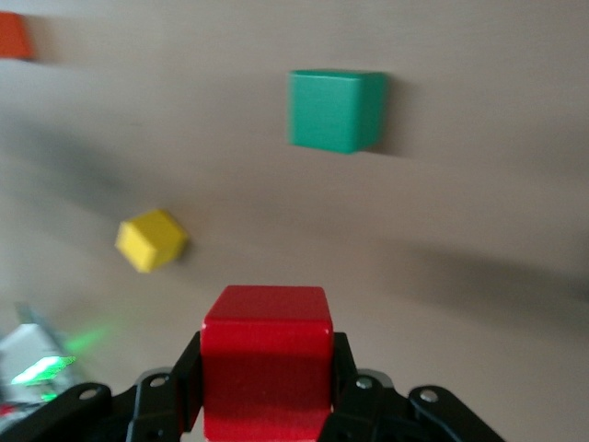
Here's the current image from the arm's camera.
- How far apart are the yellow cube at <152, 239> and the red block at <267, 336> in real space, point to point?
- 30.5 centimeters
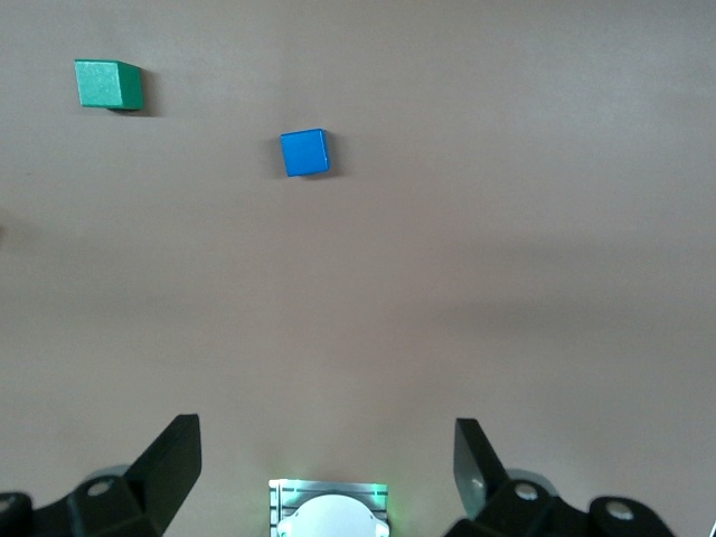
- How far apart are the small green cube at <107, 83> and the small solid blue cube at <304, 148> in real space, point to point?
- 22.9 centimeters
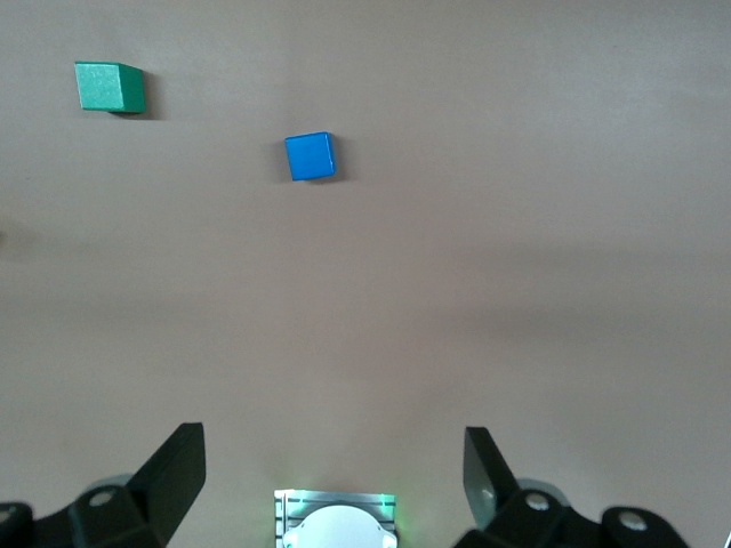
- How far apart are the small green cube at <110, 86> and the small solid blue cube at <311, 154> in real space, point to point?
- 23.0 centimeters
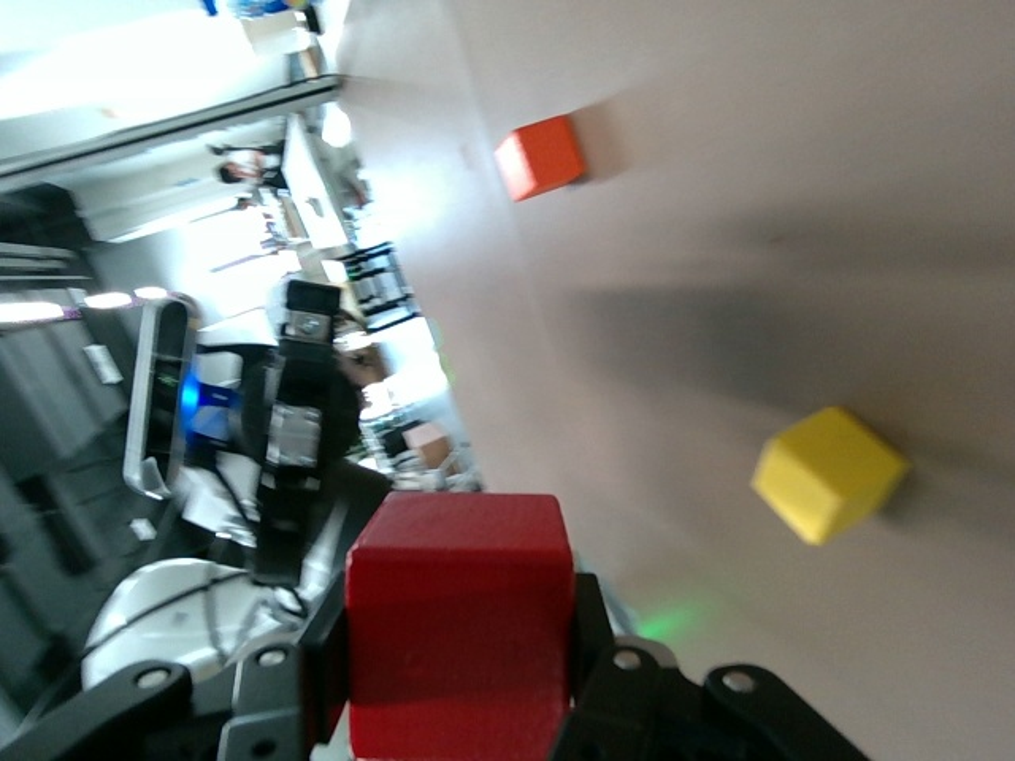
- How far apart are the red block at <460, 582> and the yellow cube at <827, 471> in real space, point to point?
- 25.2 centimeters
